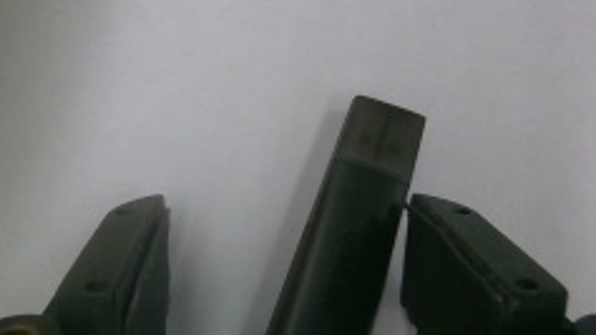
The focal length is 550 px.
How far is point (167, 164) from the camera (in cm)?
11.7
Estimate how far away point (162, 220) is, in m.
0.090
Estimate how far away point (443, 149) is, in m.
0.120
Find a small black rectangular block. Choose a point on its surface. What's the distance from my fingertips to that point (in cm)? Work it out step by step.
Where the fingertips would meet: at (280, 240), depth: about 11.4 cm
Small black rectangular block: at (343, 268), depth: about 10.4 cm
Forward = object depth - fingertip depth = 10.4 - 11.4 = -1.0 cm
Right of the fingertips: about 1.1 cm
Down from the fingertips: about 0.5 cm
Distance = sqrt(forward^2 + right^2 + down^2) = sqrt((-1.0)^2 + 1.1^2 + 0.5^2) = 1.6 cm
